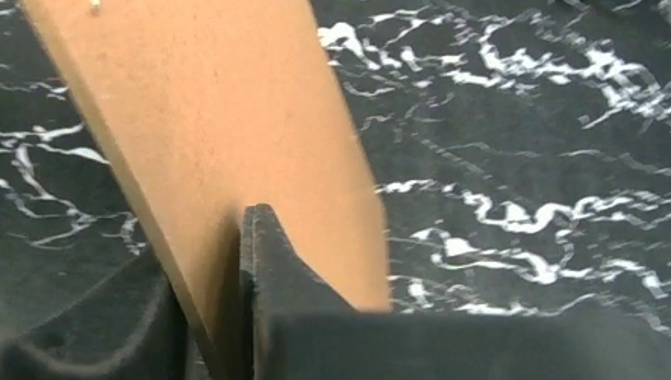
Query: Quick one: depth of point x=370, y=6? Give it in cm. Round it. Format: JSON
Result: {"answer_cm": 55}
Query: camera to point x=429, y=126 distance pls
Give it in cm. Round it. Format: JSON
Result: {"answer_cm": 54}
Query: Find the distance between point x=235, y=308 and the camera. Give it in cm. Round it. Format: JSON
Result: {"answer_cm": 8}
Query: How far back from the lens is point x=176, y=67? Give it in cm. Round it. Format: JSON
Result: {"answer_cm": 12}
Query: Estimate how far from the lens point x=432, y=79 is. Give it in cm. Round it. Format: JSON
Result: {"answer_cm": 55}
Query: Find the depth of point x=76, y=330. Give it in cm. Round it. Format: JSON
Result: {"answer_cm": 7}
